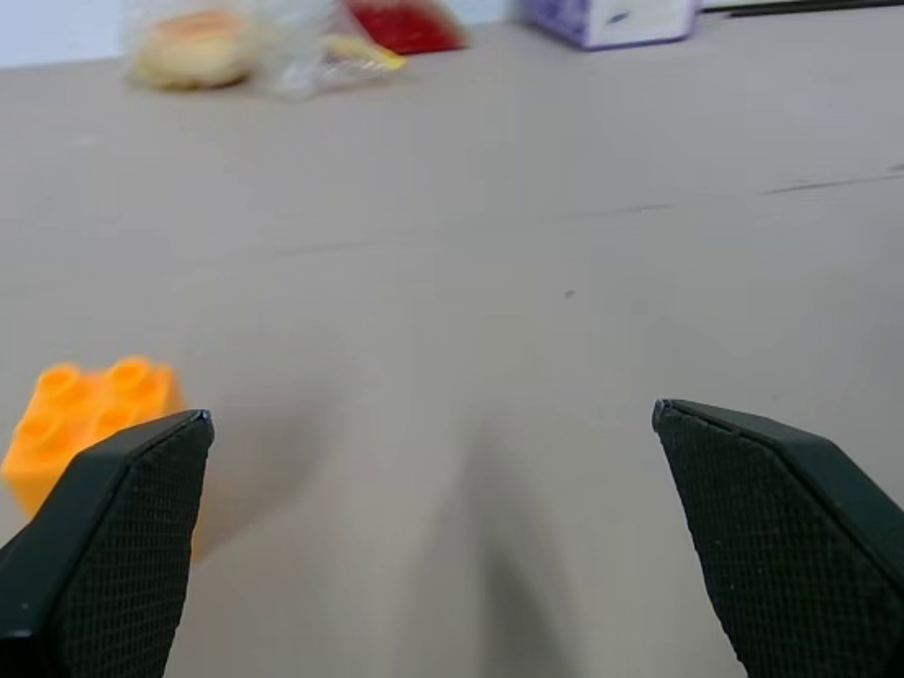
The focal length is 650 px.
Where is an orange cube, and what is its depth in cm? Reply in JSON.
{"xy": [87, 418], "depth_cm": 14.5}
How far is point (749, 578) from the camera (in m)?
0.078
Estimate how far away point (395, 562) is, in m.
0.156
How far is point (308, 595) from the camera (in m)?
0.149
